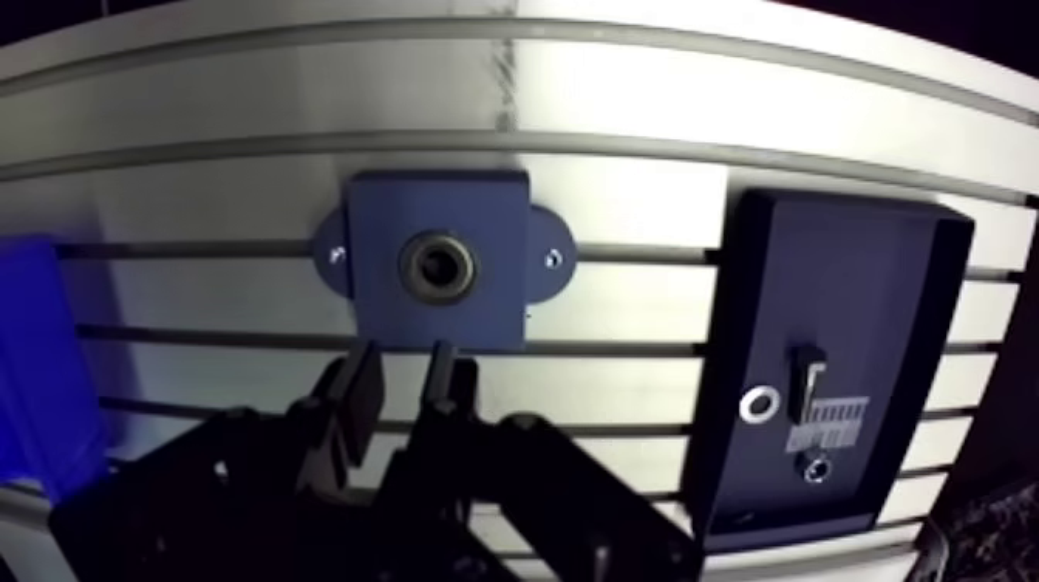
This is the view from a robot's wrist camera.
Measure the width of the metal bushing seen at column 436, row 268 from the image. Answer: 0.032 metres.
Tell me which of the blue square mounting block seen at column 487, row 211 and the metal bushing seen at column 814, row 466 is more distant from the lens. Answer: The metal bushing.
